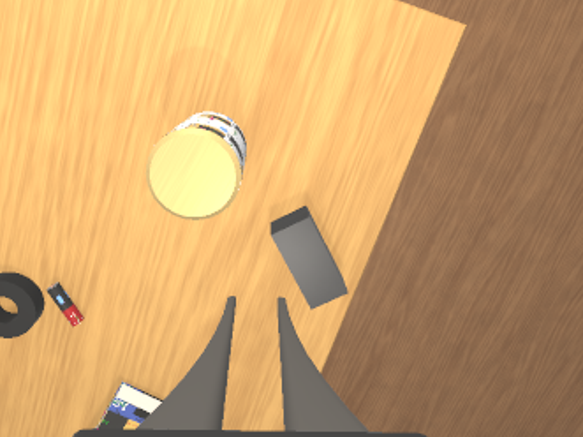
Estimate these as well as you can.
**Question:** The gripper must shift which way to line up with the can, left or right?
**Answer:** Left.

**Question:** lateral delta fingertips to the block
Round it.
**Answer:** Right 0.05 m.

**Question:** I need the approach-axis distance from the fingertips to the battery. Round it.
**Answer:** 0.26 m.

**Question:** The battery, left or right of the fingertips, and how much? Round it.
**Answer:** Left 0.21 m.

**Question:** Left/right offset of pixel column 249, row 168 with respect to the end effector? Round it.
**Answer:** Left 0.01 m.

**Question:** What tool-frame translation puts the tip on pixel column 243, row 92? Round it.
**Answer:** Left 0.02 m; up 0.06 m; forward 0.28 m.

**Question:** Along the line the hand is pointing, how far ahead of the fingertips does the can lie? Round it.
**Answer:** 0.17 m.

